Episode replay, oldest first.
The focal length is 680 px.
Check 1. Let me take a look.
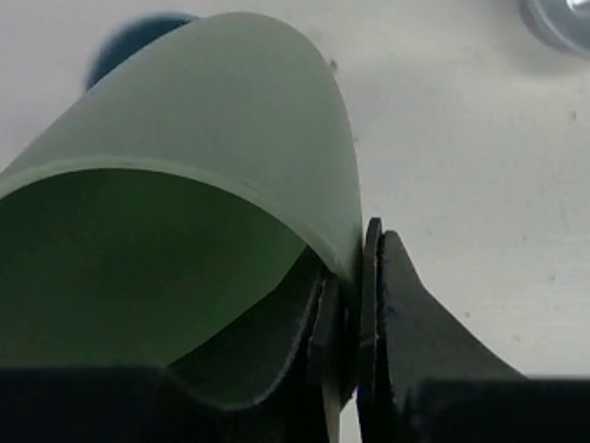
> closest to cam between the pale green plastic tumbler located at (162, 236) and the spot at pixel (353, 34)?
The pale green plastic tumbler located at (162, 236)
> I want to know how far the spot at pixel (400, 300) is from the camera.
10.3 cm
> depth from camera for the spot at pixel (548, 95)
35.5 cm
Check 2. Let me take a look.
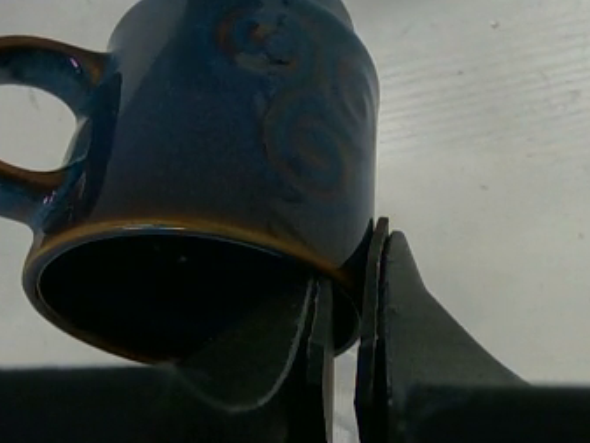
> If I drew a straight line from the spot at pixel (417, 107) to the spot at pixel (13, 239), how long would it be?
19.7 cm
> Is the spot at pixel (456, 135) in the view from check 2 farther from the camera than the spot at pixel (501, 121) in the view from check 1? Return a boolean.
False
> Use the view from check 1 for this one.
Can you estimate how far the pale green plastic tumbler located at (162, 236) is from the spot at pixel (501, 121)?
23.9 cm
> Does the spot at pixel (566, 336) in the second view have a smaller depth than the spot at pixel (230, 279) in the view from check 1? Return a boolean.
False
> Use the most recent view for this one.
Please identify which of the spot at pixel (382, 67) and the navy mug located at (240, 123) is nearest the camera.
The navy mug located at (240, 123)
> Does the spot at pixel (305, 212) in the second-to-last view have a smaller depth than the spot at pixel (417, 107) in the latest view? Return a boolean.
True
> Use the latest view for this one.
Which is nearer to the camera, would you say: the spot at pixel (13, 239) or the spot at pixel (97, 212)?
The spot at pixel (97, 212)
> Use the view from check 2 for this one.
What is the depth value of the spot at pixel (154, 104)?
12.6 cm
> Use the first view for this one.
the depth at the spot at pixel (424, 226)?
38.2 cm
